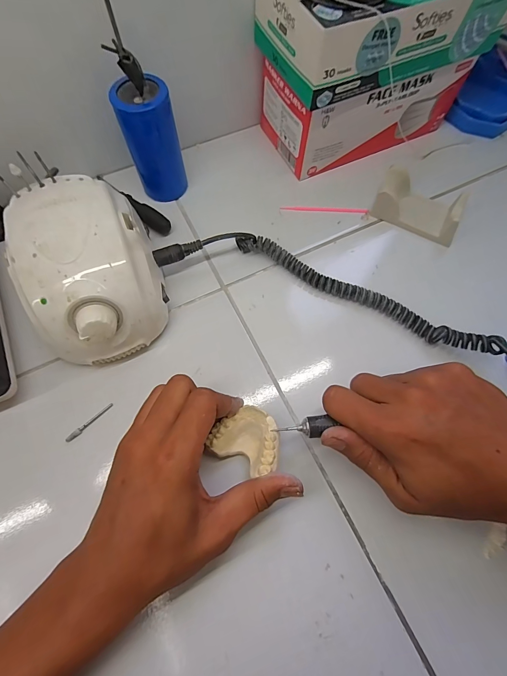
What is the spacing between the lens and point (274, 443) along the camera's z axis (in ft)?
0.80

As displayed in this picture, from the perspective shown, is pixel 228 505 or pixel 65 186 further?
pixel 65 186

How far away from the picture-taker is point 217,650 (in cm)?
22.1

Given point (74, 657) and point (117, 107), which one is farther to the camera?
point (117, 107)

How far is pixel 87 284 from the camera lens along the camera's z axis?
242mm

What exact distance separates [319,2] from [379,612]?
448mm

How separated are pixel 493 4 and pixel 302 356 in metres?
0.34

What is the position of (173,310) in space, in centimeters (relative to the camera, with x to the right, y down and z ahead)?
(-7.7, -2.6, 31.4)

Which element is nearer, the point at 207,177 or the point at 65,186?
the point at 65,186

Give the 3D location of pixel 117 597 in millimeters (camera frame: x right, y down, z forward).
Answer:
(-78, 149, 187)

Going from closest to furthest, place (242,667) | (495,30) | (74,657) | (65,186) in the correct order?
(74,657) → (242,667) → (65,186) → (495,30)

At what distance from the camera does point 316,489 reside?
261mm

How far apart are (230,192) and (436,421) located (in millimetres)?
347

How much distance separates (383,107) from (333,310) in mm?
212

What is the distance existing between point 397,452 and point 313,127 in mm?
301

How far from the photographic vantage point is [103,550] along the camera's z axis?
0.20 m

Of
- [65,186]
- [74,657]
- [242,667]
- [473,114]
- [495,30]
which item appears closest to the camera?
[74,657]

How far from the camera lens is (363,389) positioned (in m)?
0.25

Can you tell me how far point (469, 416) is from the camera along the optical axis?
208mm

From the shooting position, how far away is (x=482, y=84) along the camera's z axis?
41.8 centimetres

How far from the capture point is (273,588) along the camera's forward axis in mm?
234

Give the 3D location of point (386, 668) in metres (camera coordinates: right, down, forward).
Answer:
(0.090, 0.225, 0.221)

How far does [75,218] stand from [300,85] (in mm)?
222
